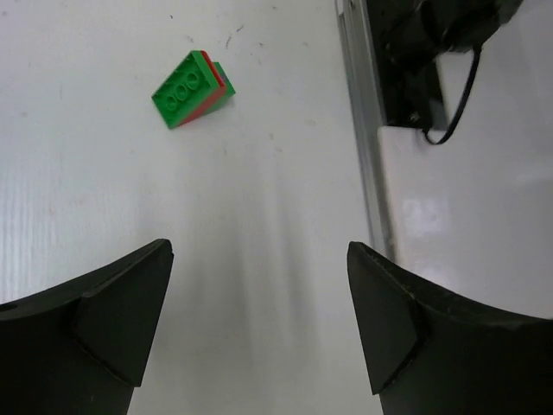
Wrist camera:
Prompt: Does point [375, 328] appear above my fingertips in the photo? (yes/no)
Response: no

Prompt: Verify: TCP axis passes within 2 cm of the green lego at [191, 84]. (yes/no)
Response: no

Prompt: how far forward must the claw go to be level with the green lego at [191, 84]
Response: about 16.6 cm

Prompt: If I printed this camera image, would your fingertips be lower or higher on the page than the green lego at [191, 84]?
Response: lower

